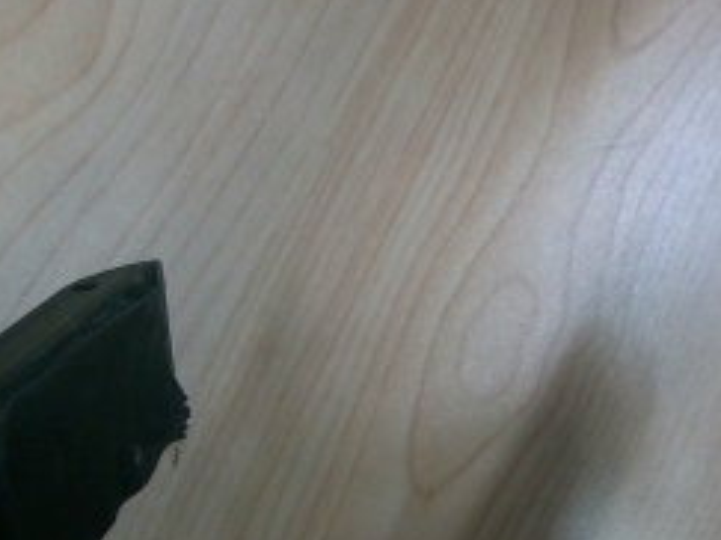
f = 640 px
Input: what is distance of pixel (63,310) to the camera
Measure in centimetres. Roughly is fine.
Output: Roughly 8 cm.
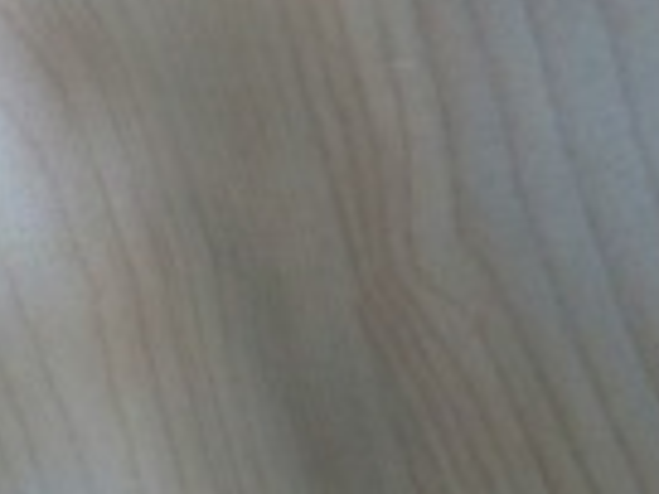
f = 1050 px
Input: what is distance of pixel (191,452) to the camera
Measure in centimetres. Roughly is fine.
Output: Roughly 17 cm.
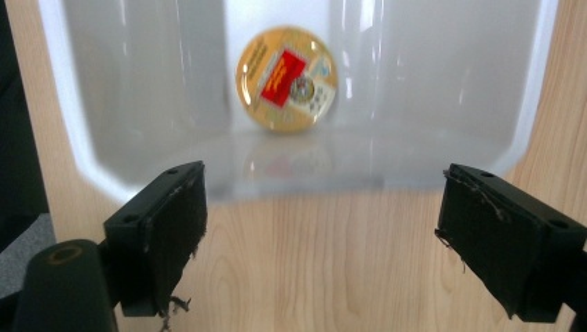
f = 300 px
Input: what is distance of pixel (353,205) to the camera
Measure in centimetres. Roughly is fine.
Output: Roughly 26 cm.
